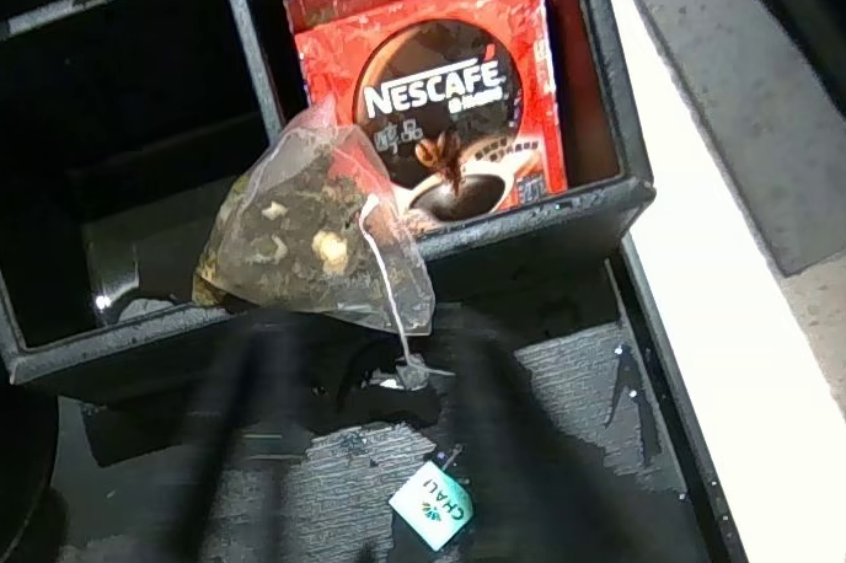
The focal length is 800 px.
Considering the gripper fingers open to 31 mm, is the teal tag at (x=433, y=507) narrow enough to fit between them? yes
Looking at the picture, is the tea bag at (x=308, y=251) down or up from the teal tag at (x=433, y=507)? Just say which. up
